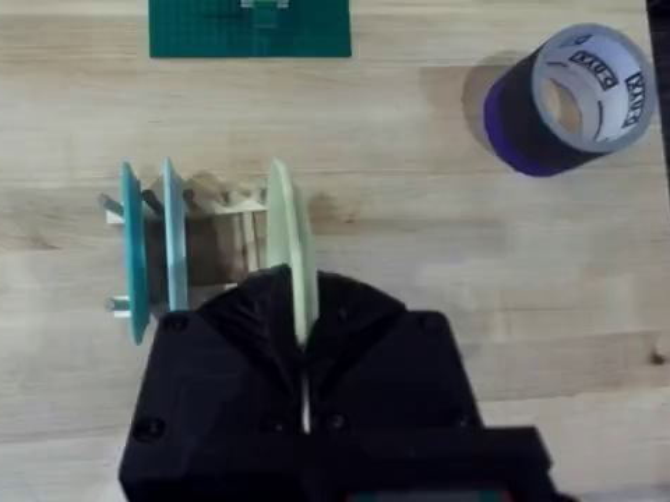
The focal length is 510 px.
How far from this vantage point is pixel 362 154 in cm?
41.4

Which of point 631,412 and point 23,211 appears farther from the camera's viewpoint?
point 631,412

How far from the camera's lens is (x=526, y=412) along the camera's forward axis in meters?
0.420

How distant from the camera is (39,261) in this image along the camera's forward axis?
364mm

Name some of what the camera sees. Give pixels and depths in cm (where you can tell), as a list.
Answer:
- green toy-brick baseplate (251, 28)
- dish rack (196, 244): 38.3 cm
- pale yellow-green plate (282, 239)

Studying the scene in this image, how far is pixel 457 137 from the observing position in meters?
0.430

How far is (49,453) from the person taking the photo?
355 millimetres

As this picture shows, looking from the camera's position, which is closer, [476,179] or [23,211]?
[23,211]

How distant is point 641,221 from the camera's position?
0.451 m

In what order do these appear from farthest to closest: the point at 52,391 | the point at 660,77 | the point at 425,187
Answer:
the point at 660,77 > the point at 425,187 > the point at 52,391

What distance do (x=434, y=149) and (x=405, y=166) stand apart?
2.9 cm

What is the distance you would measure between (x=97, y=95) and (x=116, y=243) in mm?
117

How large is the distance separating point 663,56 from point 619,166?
1375mm

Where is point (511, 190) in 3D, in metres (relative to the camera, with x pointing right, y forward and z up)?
(0.145, 0.434, 0.051)

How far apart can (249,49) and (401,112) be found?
13.3 centimetres

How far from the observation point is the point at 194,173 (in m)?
0.390

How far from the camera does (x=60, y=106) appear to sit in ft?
1.234

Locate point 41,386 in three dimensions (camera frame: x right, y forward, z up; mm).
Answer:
(-213, 358, -99)
